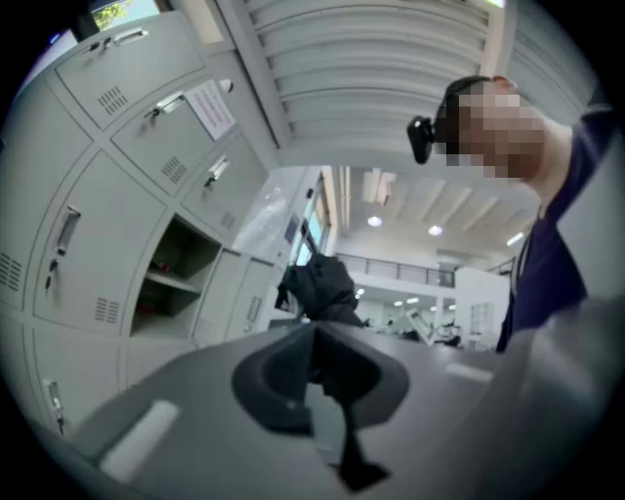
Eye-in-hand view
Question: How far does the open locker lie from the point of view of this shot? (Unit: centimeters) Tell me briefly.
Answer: Somewhere near 65.1 centimeters.

